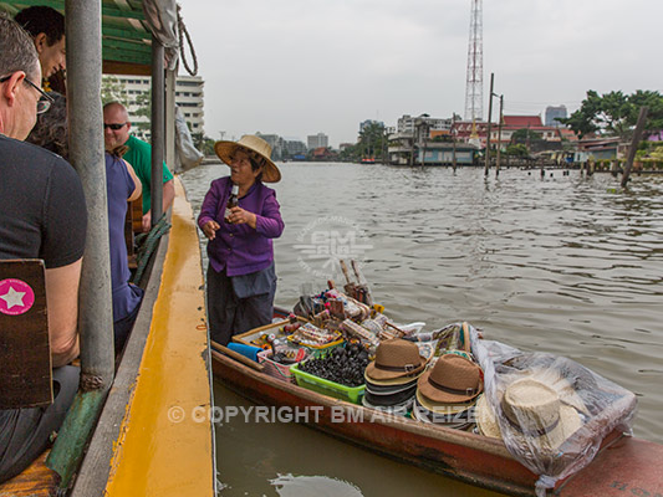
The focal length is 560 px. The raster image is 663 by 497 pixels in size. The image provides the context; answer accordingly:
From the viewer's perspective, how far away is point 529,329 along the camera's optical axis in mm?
6677

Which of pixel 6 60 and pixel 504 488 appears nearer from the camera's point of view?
pixel 6 60

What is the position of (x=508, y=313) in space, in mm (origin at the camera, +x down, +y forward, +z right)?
(866, 7357, 2341)

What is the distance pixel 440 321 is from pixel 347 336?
2.89m

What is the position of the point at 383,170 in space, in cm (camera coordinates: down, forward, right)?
(-974, 6956, 655)

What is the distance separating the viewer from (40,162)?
146cm

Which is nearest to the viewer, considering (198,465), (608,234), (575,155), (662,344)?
(198,465)

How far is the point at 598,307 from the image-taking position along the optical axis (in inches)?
292

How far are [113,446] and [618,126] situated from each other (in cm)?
8638

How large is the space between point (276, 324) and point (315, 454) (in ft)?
4.27

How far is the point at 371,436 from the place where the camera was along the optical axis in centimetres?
362

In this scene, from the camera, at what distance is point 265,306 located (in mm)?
4923

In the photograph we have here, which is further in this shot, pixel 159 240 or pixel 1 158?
pixel 159 240

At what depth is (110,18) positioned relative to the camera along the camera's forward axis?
4658mm

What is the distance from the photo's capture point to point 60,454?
1.75 m

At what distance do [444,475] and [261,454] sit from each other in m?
1.37

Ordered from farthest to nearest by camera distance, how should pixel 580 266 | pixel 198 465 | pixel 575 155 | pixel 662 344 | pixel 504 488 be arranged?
pixel 575 155 → pixel 580 266 → pixel 662 344 → pixel 504 488 → pixel 198 465

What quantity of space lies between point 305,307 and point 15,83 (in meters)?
3.81

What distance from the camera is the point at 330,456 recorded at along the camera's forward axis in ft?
12.7

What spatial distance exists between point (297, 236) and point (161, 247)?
32.2 ft

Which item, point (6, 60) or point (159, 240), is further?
point (159, 240)

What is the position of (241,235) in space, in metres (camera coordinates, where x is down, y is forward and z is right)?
(-0.11, 4.59, -0.74)

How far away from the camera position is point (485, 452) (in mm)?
3134
